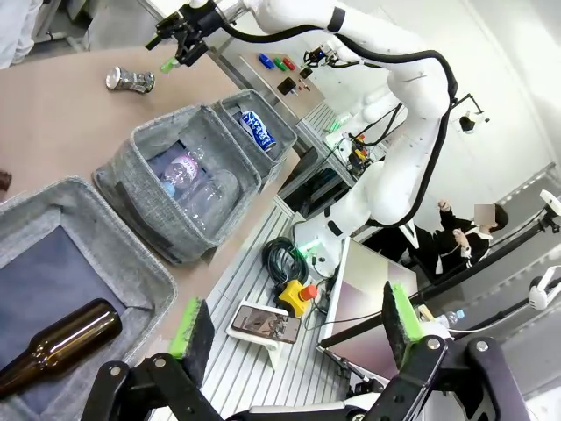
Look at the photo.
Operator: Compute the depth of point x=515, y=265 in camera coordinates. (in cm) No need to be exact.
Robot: That's 257 centimetres.
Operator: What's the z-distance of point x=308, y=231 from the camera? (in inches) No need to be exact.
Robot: I'd estimate 40 inches.
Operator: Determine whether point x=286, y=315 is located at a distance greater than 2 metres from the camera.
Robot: Nope.
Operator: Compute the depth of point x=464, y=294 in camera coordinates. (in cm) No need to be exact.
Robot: I'd estimate 298 centimetres.
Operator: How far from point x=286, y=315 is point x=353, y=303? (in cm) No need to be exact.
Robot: It's about 36 centimetres.
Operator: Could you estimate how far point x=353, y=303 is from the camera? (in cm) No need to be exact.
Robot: It's roughly 99 centimetres from the lens.
